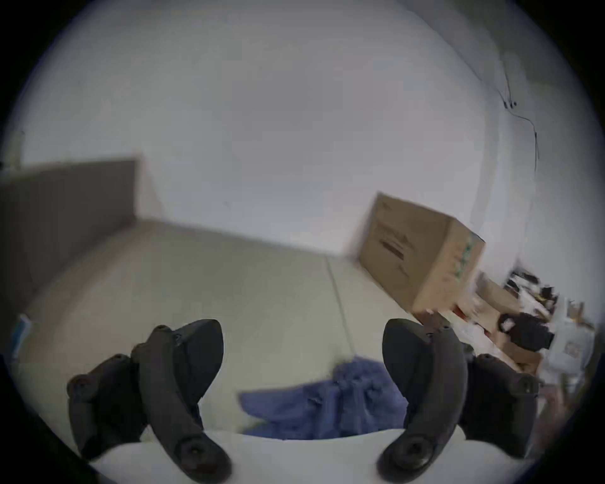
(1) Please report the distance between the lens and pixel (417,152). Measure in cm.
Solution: 104.1cm
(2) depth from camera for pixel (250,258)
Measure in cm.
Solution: 85.3cm
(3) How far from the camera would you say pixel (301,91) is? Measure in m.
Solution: 0.785m
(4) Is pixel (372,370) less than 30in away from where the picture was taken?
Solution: yep
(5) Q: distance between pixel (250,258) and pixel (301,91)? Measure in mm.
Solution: 978mm
